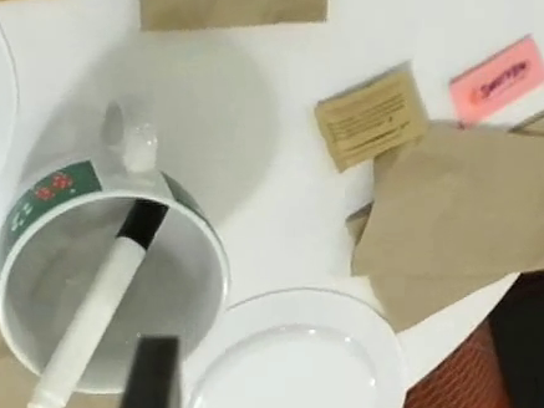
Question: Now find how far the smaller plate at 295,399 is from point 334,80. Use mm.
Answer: Around 233 mm, point to point.

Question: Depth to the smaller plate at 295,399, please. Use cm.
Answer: I'd say 64.2 cm.

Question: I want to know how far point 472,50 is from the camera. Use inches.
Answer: It's about 22.4 in away.

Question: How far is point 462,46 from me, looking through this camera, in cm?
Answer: Its depth is about 56.6 cm.

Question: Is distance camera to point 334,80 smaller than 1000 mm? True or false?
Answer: true

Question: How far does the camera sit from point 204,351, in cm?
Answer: It's about 60.4 cm away.

